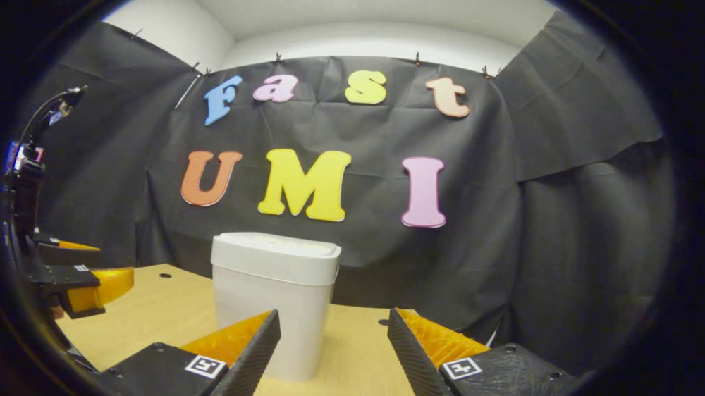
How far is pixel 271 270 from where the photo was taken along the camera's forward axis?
0.283 meters

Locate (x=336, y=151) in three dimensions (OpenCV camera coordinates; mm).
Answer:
(-62, -213, 898)

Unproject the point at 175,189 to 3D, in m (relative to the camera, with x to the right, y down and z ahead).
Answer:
(-0.860, -0.072, 0.857)

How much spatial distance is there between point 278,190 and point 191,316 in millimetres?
625

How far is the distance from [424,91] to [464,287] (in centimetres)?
99.4

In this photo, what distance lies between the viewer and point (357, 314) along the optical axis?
2.232 ft

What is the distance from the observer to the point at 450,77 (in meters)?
0.924

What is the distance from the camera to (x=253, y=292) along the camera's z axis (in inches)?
10.85

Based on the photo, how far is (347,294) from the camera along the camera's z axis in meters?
0.795

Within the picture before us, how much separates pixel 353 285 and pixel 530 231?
2.475 feet

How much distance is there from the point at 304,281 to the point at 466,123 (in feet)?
3.139

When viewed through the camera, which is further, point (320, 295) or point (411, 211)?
point (411, 211)

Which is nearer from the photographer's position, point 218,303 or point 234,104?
point 218,303

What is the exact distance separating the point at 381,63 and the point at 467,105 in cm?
50.7

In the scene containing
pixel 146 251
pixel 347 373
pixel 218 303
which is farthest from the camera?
pixel 146 251

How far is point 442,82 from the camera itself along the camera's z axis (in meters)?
0.921

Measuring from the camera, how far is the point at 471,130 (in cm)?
84.2

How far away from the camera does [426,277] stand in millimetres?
782

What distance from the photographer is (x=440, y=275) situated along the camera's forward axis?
778mm

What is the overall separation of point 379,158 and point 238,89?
90.1 cm

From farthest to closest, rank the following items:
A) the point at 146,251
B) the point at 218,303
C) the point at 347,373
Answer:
the point at 146,251 → the point at 347,373 → the point at 218,303

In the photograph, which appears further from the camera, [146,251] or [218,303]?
[146,251]

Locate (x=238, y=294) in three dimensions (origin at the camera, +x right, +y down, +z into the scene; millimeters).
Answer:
(-168, 160, 274)
